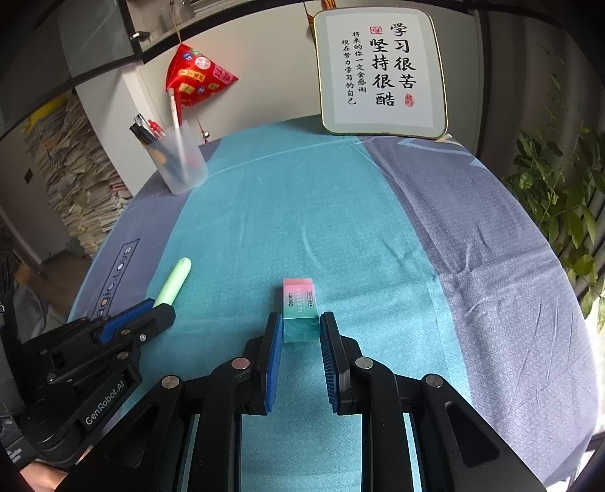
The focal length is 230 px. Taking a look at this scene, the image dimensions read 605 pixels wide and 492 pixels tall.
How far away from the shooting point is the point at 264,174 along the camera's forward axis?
0.280m

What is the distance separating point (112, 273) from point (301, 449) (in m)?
0.290

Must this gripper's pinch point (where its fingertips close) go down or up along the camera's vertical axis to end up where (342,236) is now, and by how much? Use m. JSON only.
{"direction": "up", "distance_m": 0.055}

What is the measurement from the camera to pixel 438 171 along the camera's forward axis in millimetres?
218

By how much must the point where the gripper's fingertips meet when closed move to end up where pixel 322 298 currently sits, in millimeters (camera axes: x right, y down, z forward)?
(13, -10, 24)

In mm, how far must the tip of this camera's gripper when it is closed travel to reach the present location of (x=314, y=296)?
17

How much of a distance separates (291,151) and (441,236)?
0.232 m

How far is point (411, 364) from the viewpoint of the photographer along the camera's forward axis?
0.112 m

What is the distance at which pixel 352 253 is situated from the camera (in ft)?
0.566

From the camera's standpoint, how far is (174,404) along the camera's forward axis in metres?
0.054

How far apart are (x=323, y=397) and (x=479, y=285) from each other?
0.127 metres

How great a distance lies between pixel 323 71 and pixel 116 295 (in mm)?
415

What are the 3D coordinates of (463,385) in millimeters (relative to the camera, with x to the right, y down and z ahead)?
(93, 72, 94)

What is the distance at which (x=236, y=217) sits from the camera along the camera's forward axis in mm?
233

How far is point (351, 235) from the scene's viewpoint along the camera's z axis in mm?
184

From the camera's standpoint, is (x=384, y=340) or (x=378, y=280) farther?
(x=378, y=280)

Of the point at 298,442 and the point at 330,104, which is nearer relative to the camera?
the point at 298,442

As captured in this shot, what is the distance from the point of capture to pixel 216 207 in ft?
0.842

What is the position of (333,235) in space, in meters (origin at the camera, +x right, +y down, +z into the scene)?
(0.027, -0.019, 0.188)

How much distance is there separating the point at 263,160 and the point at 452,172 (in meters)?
0.248

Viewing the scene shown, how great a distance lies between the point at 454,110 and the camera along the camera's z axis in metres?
0.519

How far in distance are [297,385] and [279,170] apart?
24.3 centimetres

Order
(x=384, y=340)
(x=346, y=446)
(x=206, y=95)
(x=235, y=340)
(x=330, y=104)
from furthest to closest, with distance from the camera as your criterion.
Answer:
(x=206, y=95)
(x=330, y=104)
(x=235, y=340)
(x=384, y=340)
(x=346, y=446)

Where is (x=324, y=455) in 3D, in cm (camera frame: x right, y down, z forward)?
(1.3, 10.3, 9.0)

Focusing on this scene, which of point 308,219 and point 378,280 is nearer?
point 378,280

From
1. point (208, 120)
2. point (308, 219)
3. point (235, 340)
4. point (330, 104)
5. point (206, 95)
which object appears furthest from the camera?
point (208, 120)

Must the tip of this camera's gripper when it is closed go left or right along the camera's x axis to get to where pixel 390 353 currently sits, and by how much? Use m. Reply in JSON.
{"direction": "right", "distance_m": 0.051}
